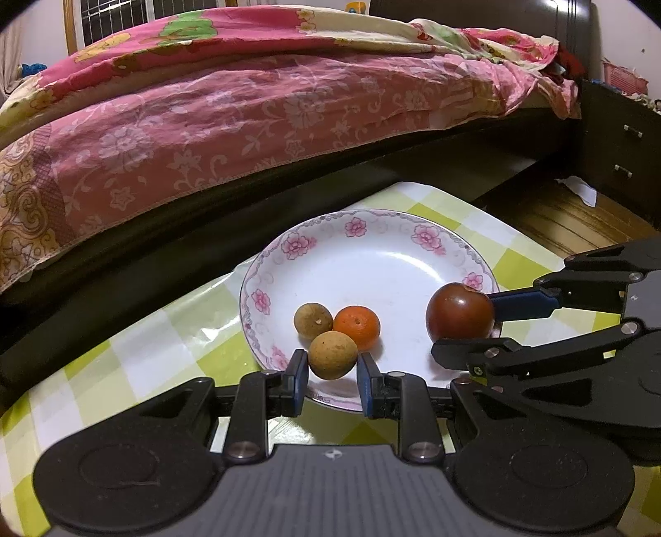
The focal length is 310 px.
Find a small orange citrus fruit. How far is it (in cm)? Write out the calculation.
Position in the image: (356, 326)
Edge pixels: (339, 310), (377, 339)
Size in pixels = √((377 − 339)² + (339 − 310)²) = 48 px
Actual size ≈ 3.1 cm
Distance from the camera = focal length × actual size / size in pixels = 310 × 3.1 / 48 = 20.0 cm
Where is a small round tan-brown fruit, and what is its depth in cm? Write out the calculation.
Position in the image: (333, 355)
Edge pixels: (317, 336), (346, 373)
Size in pixels = √((346 − 317)² + (373 − 336)²) = 47 px
Actual size ≈ 2.4 cm
Distance from the camera = focal length × actual size / size in pixels = 310 × 2.4 / 47 = 15.8 cm
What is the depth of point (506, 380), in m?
0.101
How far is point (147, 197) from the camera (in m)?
0.202
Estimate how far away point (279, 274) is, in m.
0.237
